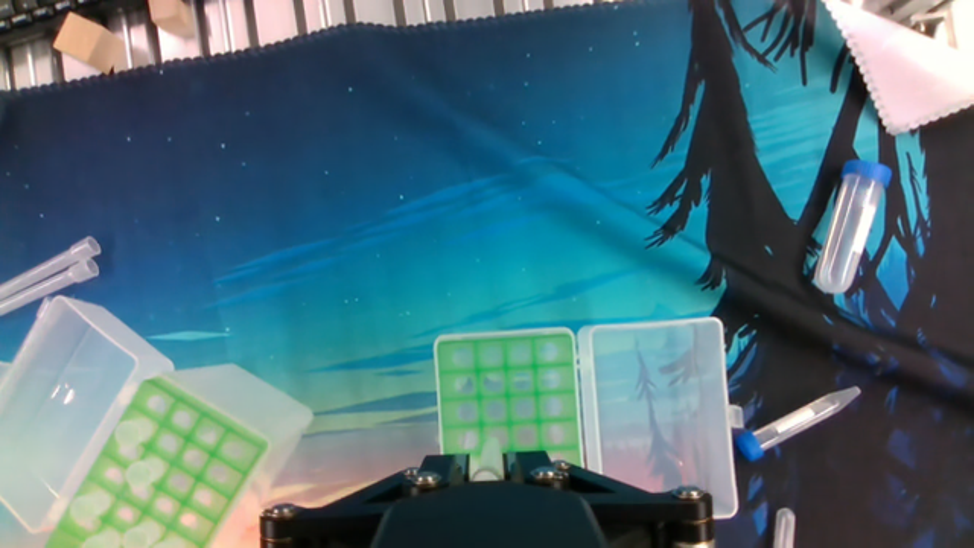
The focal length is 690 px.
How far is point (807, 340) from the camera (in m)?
0.549
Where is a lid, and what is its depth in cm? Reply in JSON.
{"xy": [655, 370], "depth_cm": 55.4}
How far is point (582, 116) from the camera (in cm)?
55.9
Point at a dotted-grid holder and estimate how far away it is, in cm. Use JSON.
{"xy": [506, 372], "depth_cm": 42.1}
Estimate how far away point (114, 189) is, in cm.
55.4
